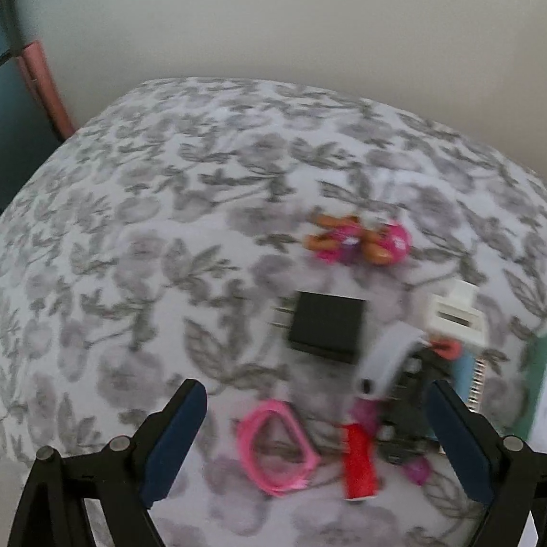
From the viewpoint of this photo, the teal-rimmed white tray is 17.6 cm away.
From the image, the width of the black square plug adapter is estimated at 4.9 cm.
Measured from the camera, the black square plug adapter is 19.6 cm away.
